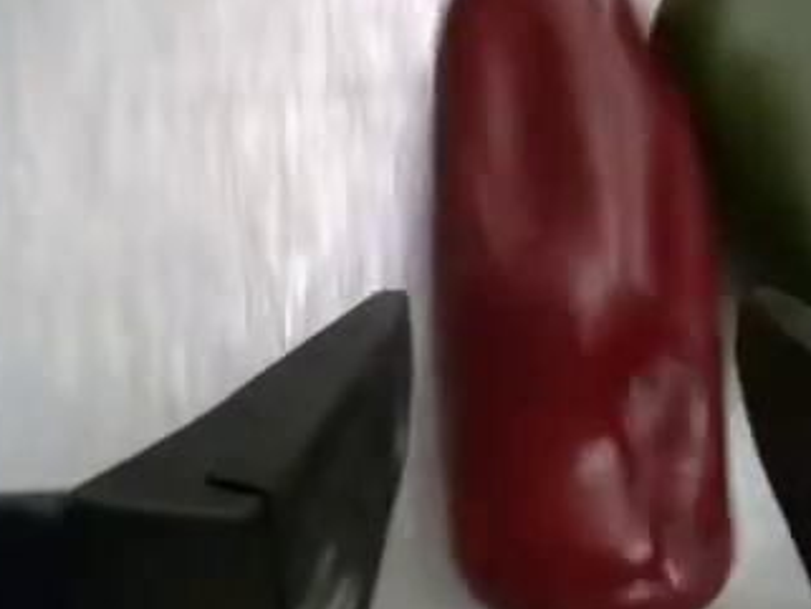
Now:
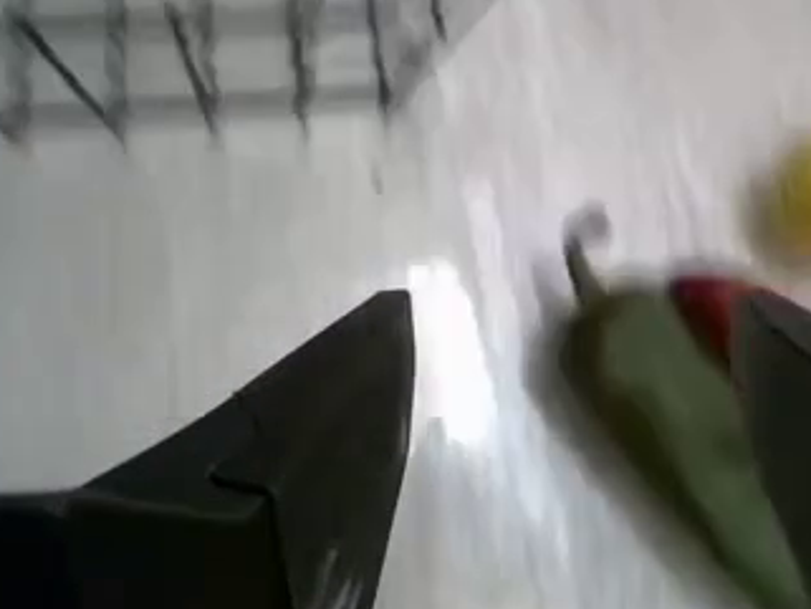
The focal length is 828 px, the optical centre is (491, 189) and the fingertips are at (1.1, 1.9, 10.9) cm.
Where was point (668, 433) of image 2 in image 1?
[805, 141]
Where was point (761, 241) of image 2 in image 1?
out of view
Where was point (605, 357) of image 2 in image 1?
[725, 13]
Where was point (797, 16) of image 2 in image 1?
out of view
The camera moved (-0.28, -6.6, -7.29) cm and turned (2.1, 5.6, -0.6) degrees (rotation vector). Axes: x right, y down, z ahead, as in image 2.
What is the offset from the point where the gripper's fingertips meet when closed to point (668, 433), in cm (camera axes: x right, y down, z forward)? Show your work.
Same point in image 1: (805, 141)
Lens distortion: small
Corrected for the turn = (805, 141) rotated by (-2.1, -5.6, 0.6) degrees = (715, 175)
Disparity in y = 175 - 433 = -258 px
Pixels from centre = 175 - 189 = -14 px
Depth = (focal length * move down - pixels from centre * move ahead) / disparity = (828 * (-6.6) - (-14) * (-7.29)) / (-258) = (-5464.8 - 102.06) / (-258) = -5566.86 / (-258) = 21.6 cm
Right of the camera = (x - centre x) * depth / focal length = (668 - 491) * 21.6 / 828 = 4.6 cm
Down from the camera = (y - centre y) * depth / focal length = (433 - 189) * 21.6 / 828 = 6.4 cm
From the fingertips = (right, down, depth) - fingertips = (4.6, 6.4, 21.6) - (1.1, 1.9, 10.9) = (3.5, 4.5, 10.7) cm
Is that point where the fingertips would close? no
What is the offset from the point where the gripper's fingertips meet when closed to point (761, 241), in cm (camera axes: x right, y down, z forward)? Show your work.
Same point in image 1: out of view, so can't triangulate
Estimated depth ≈ 27.2 cm
Right of the camera = (x - centre x) * depth / focal length = (761 - 491) * 27.2 / 828 = 8.9 cm
Down from the camera = (y - centre y) * depth / focal length = (241 - 189) * 27.2 / 828 = 1.7 cm
From the fingertips = (right, down, depth) - fingertips = (8.9, 1.7, 27.2) - (1.1, 1.9, 10.9) = (7.8, -0.2, 16.3) cm
Is that point where the fingertips would close? no
